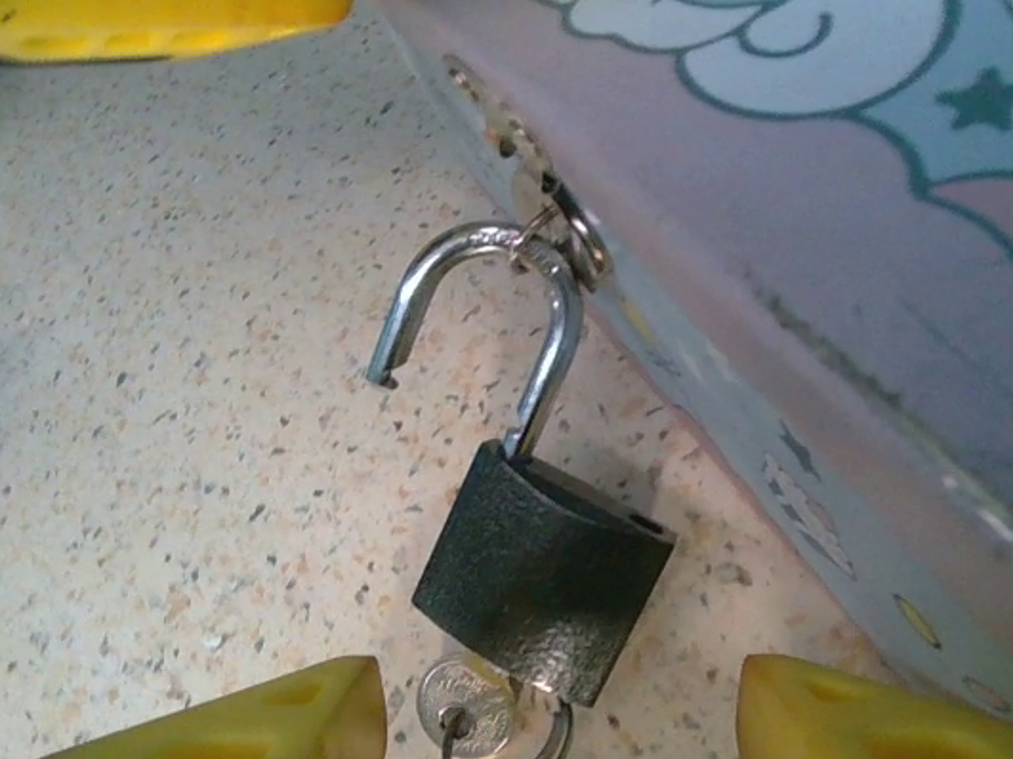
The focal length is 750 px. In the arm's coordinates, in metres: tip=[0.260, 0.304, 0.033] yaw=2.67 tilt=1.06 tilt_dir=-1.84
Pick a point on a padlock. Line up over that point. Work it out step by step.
Padlock: at (540, 573)
Where the gripper would land: (613, 727)
Error right in the picture ≈ -0.003 m
Error up in the picture ≈ 0.017 m
Picture right, in the arm's axes = (cos(yaw), sin(yaw)) = (cos(2.67), sin(2.67)) = (-0.891, 0.454)
Picture up, in the arm's axes = (-sin(yaw), cos(yaw)) = (-0.454, -0.891)
Move = error right * picture right + error up * picture up = -0.003 * (-0.891, 0.454) + 0.017 * (-0.454, -0.891) = (-0.005, -0.017) m
Goal = tip + move = (0.260, 0.304) + (-0.005, -0.017) = (0.255, 0.287) m
Length of the move = sqrt((-0.005)^2 + (-0.017)^2) = 0.018 m
Lined up before moving (within 0.02 m)? 0.018 < 0.02, so yes
